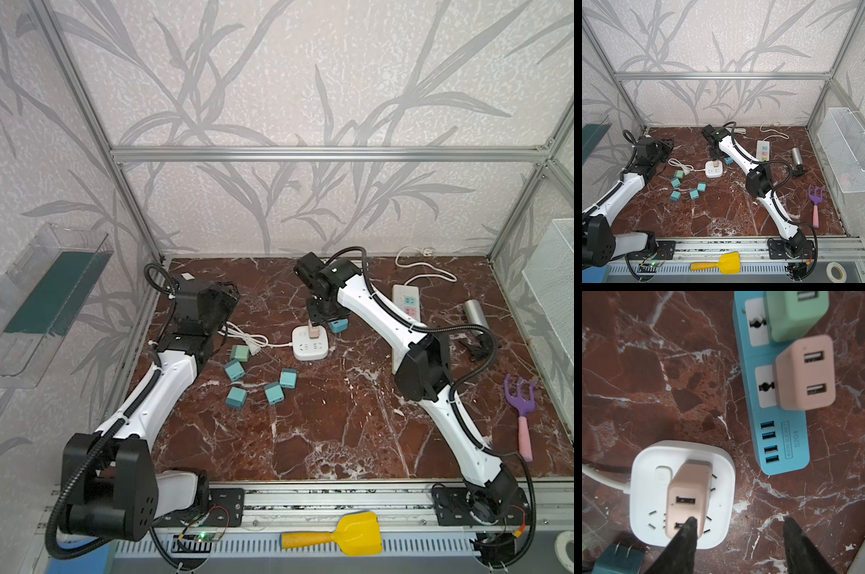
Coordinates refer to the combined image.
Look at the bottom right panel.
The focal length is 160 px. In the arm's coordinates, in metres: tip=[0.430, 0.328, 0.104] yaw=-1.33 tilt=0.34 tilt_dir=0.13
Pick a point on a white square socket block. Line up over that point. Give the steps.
White square socket block: at (723, 467)
Where the gripper would land: (733, 480)
Gap right in the image ≈ -0.010 m
Gap up in the image ≈ 0.013 m
Image right, in the arm's axes = (cos(yaw), sin(yaw)) = (cos(-1.33), sin(-1.33)) = (0.238, -0.971)
Image up, in the arm's axes = (-sin(yaw), cos(yaw)) = (0.971, 0.238)
Move = gap right × image right + gap up × image up = -0.010 × (0.238, -0.971) + 0.013 × (0.971, 0.238) = (0.010, 0.013) m
Goal = tip + move = (0.430, 0.328) + (0.010, 0.013) = (0.440, 0.341) m
Length of the move = √(0.010² + 0.013²) = 0.016 m
Already lined up (within 0.02 m)? 0.016 < 0.02, so yes
